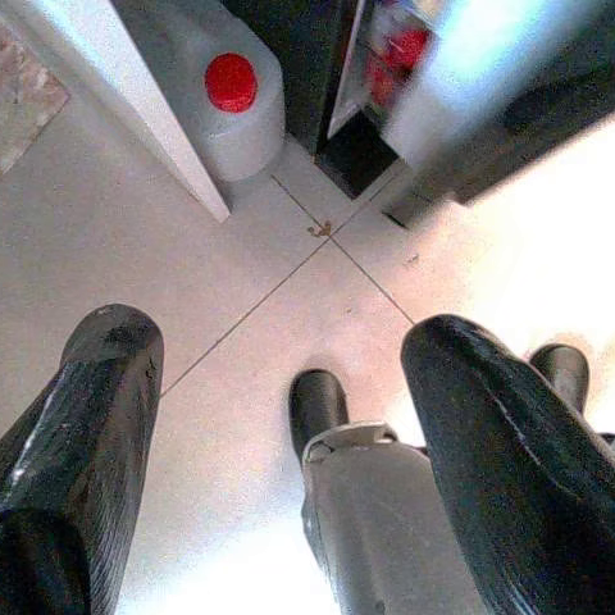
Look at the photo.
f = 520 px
the red cap breadth (inches): 1.7
